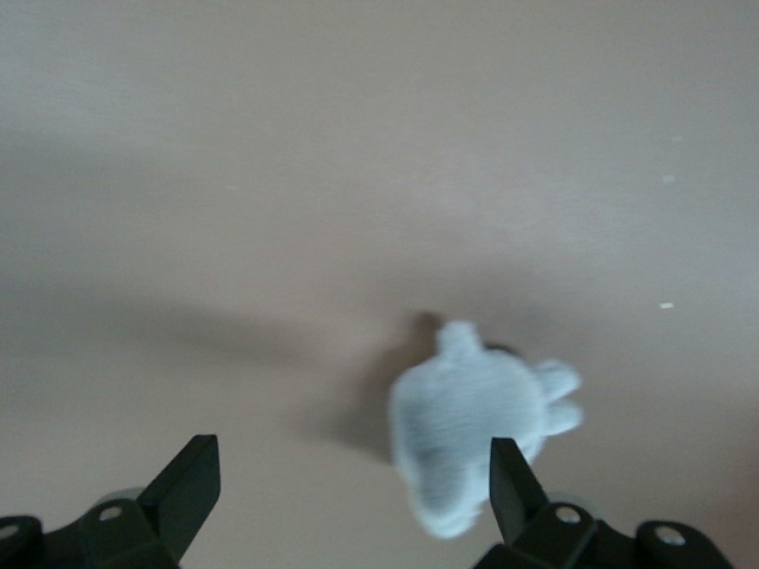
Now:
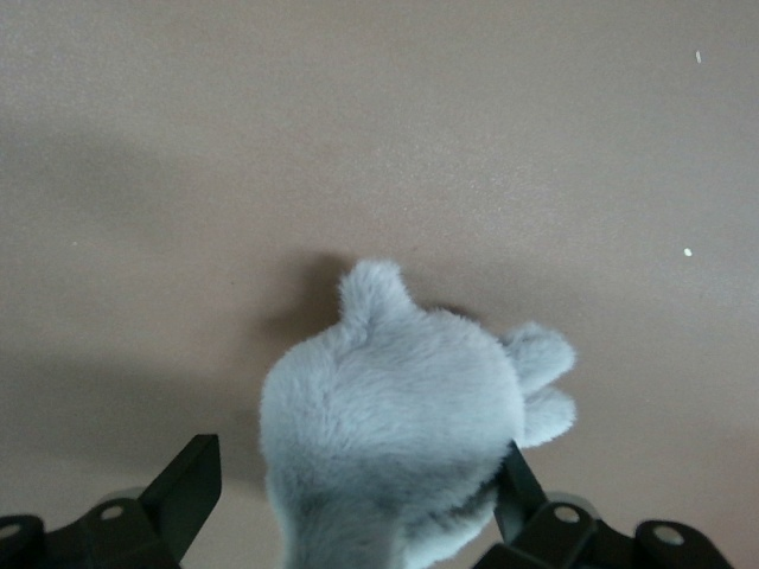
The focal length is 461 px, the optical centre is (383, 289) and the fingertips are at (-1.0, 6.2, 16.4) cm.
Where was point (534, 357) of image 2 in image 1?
[553, 380]
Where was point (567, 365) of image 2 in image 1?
[575, 386]
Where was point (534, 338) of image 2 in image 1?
[554, 369]
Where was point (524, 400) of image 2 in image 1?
[543, 403]
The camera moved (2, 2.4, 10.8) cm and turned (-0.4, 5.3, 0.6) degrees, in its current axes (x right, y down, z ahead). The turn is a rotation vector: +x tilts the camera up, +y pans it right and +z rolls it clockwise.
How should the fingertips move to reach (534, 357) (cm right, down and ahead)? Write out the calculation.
Same point in image 1: (553, 380)
Lens distortion: small
Corrected for the turn = (553, 380) rotated by (0.4, -5.3, -0.6) degrees = (507, 373)
Shift in x = 507 − 534 = -27 px
Pixels from centre = 507 − 383 = 124 px
Depth = (focal length × move right − pixels from centre × move ahead) ÷ shift = (461 × 2 − 124 × 10.8) ÷ (-27) = (922 − 1339.2) ÷ (-27) = -417.2 ÷ (-27) = 15.5 cm
Right of the camera = (x − centre x) × depth ÷ focal length = (534 − 383) × 15.5 ÷ 461 = 5.1 cm
Down from the camera = (y − centre y) × depth ÷ focal length = (357 − 289) × 15.5 ÷ 461 = 2.3 cm
Offset = (right, down, depth) − fingertips = (5.1, 2.3, 15.5) − (-1.0, 6.2, 16.4) = (6.1, -3.9, -0.9) cm
Would the fingertips close on that exact spot? no
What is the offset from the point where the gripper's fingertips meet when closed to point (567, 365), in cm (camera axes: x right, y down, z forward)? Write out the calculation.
Same point in image 1: (575, 386)
Lens distortion: small
Corrected for the turn = (575, 386) rotated by (0.4, -5.3, -0.6) degrees = (527, 378)
Shift in x = 527 − 567 = -40 px
Pixels from centre = 527 − 383 = 144 px
Depth = (focal length × move right − pixels from centre × move ahead) ÷ shift = (461 × 2 − 144 × 10.8) ÷ (-40) = (922 − 1555.2) ÷ (-40) = -633.2 ÷ (-40) = 15.8 cm
Right of the camera = (x − centre x) × depth ÷ focal length = (567 − 383) × 15.8 ÷ 461 = 6.3 cm
Down from the camera = (y − centre y) × depth ÷ focal length = (365 − 289) × 15.8 ÷ 461 = 2.6 cm
Offset = (right, down, depth) − fingertips = (6.3, 2.6, 15.8) − (-1.0, 6.2, 16.4) = (7.3, -3.6, -0.6) cm
Would the fingertips close on that exact spot? no
